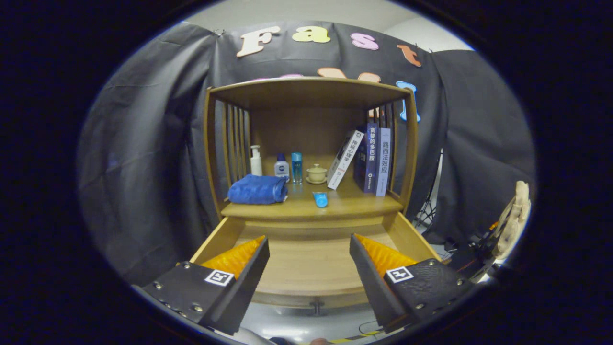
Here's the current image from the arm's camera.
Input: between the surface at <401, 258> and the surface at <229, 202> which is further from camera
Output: the surface at <229, 202>
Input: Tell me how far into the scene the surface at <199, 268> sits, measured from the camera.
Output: roughly 6.3 cm
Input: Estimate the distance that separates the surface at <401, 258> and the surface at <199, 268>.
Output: roughly 13.8 cm
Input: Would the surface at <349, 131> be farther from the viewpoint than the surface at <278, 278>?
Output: yes
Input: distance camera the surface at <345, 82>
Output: roughly 30.9 cm
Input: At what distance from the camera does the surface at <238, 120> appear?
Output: roughly 49.8 cm
